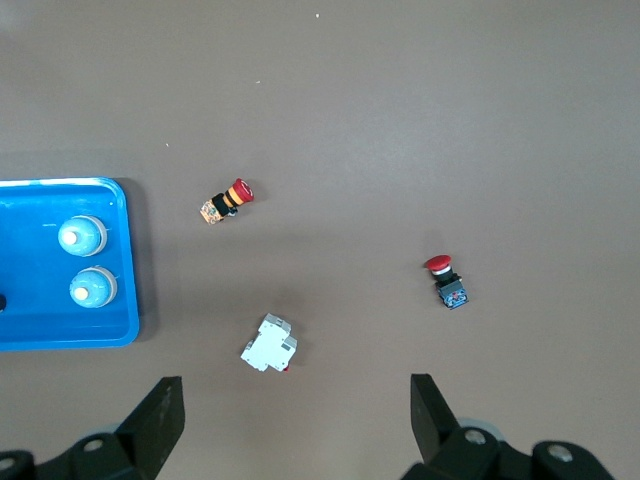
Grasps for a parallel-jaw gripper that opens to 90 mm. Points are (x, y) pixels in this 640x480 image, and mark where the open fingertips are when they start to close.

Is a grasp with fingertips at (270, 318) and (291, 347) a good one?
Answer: No

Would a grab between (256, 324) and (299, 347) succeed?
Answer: Yes

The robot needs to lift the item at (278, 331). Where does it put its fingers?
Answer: [[254, 324], [296, 355]]

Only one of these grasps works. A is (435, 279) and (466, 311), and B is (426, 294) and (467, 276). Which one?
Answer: B

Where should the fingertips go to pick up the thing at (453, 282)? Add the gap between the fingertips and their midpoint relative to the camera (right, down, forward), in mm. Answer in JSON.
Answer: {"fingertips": [[428, 287], [462, 272]], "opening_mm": 57, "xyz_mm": [191, 59, 600]}

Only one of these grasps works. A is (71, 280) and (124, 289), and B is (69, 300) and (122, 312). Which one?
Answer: A

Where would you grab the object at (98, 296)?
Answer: [[85, 262], [109, 309]]

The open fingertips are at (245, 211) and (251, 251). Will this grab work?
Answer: No

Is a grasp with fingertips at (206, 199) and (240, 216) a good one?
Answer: Yes

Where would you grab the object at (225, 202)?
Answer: [[218, 187], [241, 218]]

